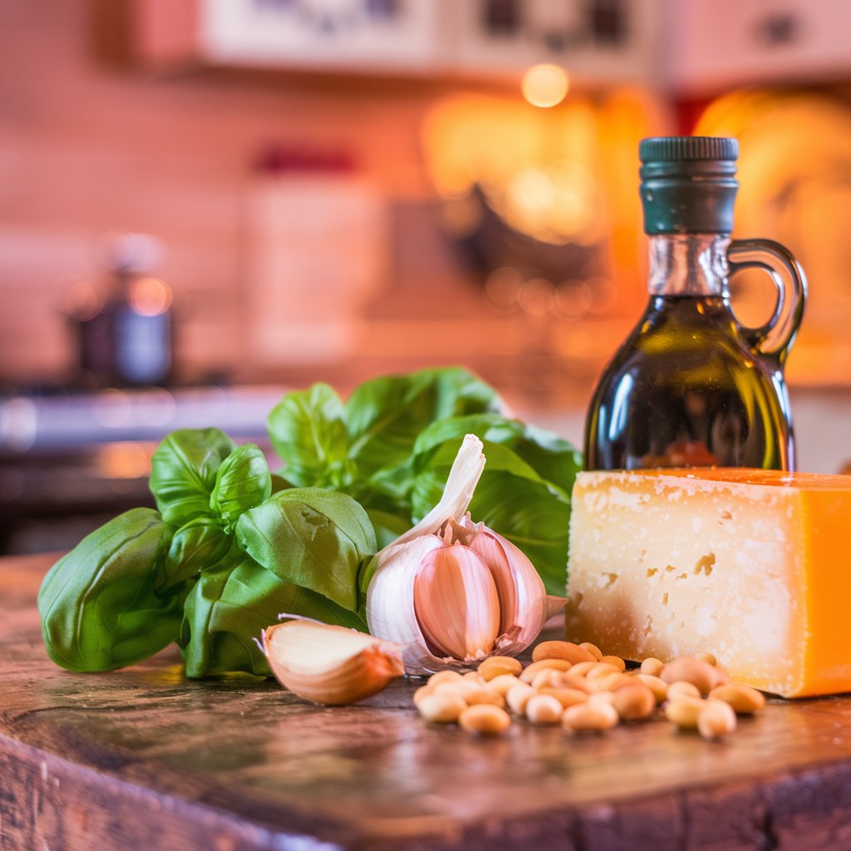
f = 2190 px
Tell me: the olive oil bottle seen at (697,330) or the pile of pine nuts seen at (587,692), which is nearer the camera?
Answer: The pile of pine nuts is nearer.
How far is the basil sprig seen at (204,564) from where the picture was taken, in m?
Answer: 0.669 metres.
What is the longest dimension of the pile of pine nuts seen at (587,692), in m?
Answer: About 0.096 metres.
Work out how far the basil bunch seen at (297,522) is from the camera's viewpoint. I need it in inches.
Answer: Around 25.5 inches.
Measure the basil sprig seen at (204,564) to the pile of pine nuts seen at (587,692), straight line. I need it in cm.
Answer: roughly 13.2 centimetres
